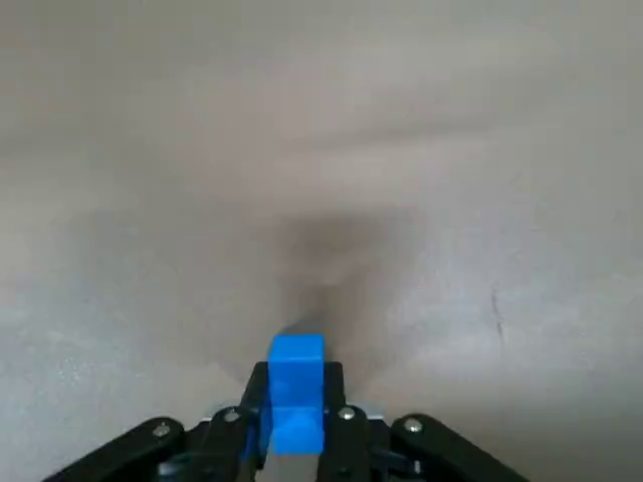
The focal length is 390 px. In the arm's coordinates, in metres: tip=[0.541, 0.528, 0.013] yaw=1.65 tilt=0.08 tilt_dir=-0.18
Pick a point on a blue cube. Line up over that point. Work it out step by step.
Blue cube: pixel (296, 386)
Spot straight below the gripper: (301, 378)
Offset right in the picture ≈ 0.000 m
Offset up in the picture ≈ 0.009 m (measured in the arm's xy plane; from this camera angle, the point appears below the landing spot)
Picture right, in the arm's axes = (cos(yaw), sin(yaw)) = (cos(1.65), sin(1.65)) = (-0.079, 0.997)
Picture up, in the arm's axes = (-sin(yaw), cos(yaw)) = (-0.997, -0.079)
Move = offset right × picture right + offset up × picture up = 0.000 × (-0.079, 0.997) + 0.009 × (-0.997, -0.079) = (-0.009, -0.001) m
Goal = tip + move = (0.541, 0.528) + (-0.009, -0.001) = (0.532, 0.527) m
Length of the move = √((-0.009)² + (-0.001)²) = 0.009 m
Lined up before moving (within 0.02 m)? 0.009 < 0.02, so yes
